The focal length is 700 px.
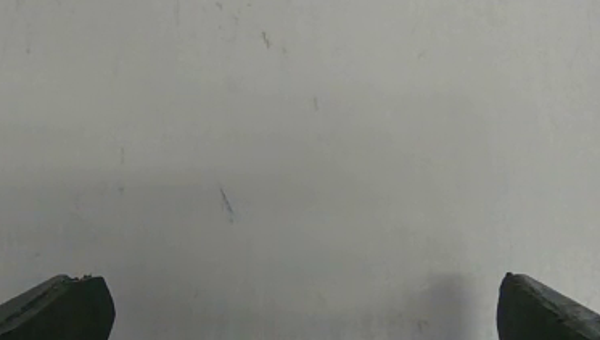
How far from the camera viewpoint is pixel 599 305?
0.603 feet

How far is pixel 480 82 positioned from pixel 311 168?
0.06 meters

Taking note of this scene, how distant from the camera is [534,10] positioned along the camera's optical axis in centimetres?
21.0

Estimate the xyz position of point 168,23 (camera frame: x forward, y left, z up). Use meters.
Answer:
(0.203, 0.038, 0.042)

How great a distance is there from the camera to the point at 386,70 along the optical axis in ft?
0.66

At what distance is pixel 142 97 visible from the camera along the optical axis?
194 millimetres

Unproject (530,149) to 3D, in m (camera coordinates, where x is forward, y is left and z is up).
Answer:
(0.195, -0.064, 0.006)

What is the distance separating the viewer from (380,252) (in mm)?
183

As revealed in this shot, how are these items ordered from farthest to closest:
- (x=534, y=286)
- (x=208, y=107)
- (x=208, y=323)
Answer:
1. (x=208, y=107)
2. (x=208, y=323)
3. (x=534, y=286)

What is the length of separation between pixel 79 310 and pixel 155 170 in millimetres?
56

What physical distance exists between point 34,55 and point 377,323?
0.12 m

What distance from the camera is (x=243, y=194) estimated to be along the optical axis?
0.19 m

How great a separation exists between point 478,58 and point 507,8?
0.02 meters

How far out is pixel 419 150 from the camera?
193 millimetres

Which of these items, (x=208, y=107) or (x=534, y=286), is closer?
(x=534, y=286)

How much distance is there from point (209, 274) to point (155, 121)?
0.149ft

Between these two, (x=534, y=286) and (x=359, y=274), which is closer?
(x=534, y=286)

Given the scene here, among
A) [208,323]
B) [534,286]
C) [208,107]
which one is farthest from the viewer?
[208,107]

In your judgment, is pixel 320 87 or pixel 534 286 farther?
pixel 320 87

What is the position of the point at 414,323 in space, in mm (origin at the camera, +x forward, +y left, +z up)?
(177, -29, -39)

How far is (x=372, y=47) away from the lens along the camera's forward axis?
0.665 ft

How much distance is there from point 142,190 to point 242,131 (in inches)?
1.23

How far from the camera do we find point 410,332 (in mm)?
176
